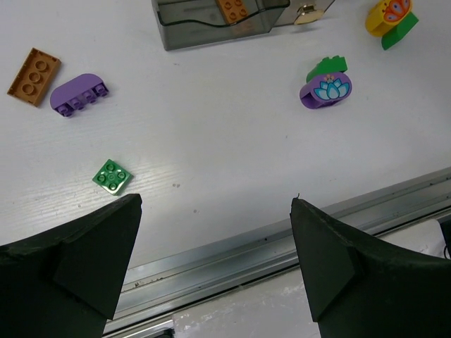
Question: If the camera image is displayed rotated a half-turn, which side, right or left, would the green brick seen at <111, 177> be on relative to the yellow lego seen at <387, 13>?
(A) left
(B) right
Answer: (B) right

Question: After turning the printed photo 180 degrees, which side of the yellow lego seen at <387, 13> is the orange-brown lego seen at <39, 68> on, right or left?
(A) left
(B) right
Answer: (B) right

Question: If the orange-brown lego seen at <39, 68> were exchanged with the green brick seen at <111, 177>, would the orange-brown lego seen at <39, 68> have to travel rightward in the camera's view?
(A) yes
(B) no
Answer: (A) yes

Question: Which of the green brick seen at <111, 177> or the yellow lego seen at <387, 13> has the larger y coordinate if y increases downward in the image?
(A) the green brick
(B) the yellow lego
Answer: (A) the green brick

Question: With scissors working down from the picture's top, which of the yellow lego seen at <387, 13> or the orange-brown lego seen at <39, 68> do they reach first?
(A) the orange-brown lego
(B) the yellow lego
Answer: (B) the yellow lego

